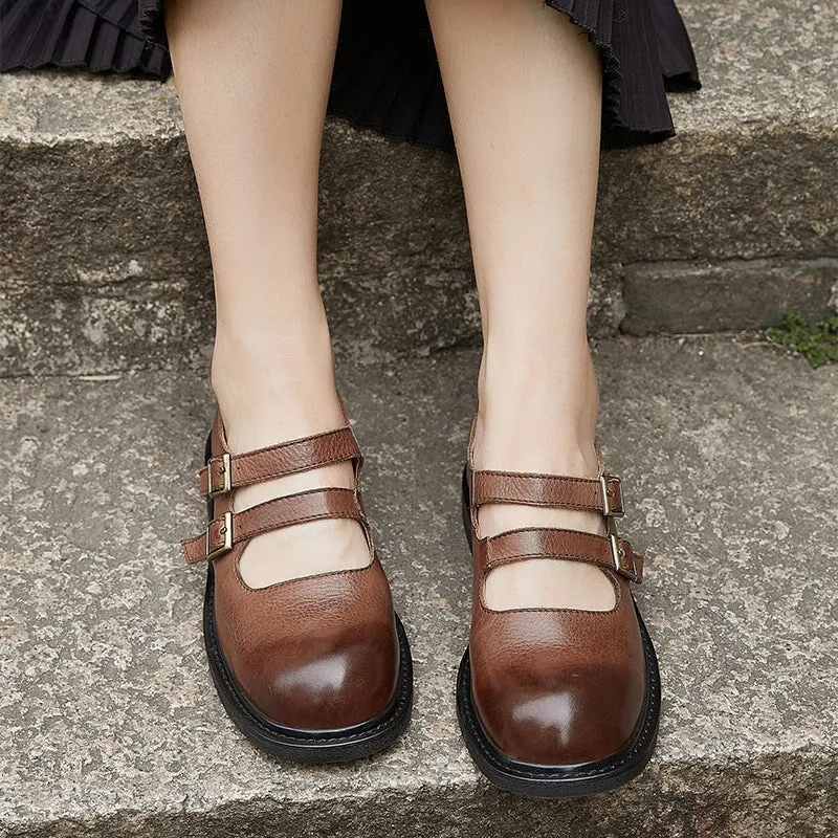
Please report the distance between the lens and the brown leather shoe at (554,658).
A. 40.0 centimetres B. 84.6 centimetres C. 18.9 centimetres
B.

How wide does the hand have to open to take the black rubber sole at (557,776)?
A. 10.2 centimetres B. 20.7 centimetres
A.

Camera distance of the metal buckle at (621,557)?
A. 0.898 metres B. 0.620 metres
A.

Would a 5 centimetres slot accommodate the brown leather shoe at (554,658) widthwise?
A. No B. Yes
A.

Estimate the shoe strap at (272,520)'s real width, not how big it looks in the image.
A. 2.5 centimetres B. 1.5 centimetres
B.

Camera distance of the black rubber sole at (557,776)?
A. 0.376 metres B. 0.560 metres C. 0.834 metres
C.

